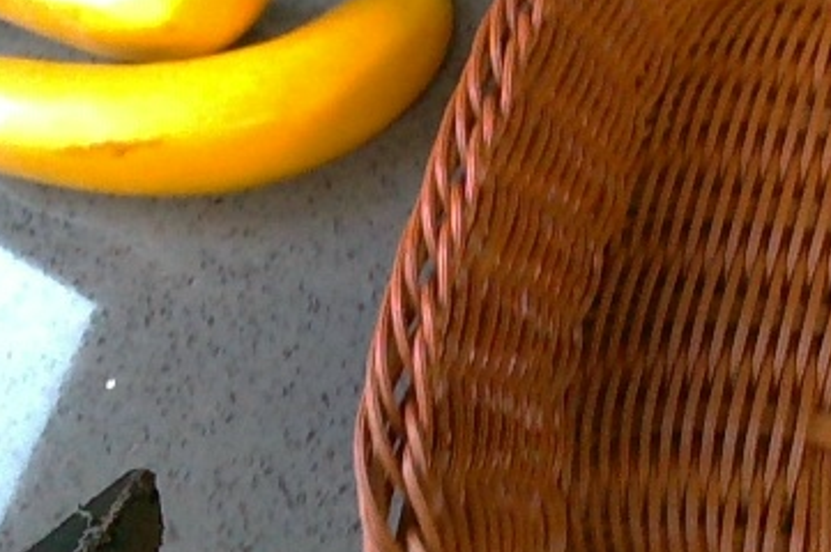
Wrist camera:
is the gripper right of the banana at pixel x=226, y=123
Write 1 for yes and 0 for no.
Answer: 1
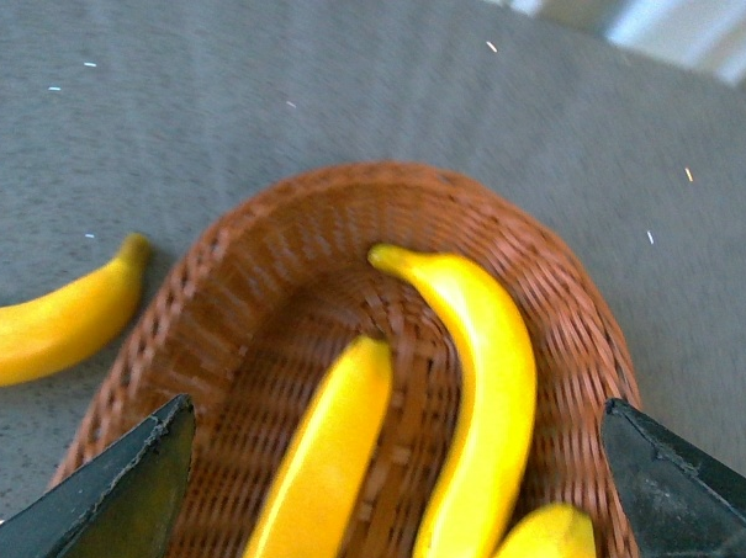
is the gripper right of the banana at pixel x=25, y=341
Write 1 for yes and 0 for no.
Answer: 1
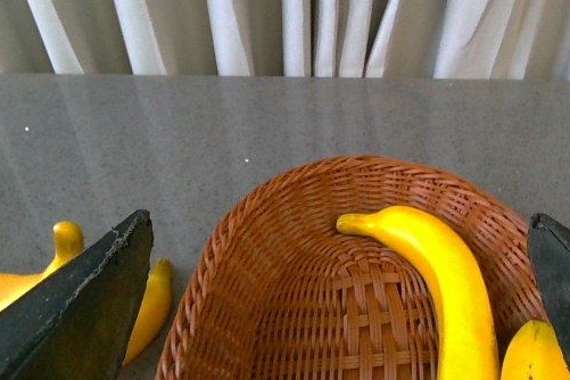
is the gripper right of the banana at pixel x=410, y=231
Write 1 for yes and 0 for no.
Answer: 0
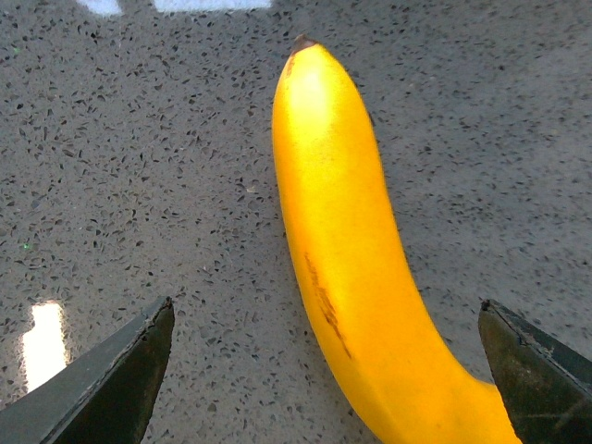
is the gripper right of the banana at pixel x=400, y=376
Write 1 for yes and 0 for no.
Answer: 0
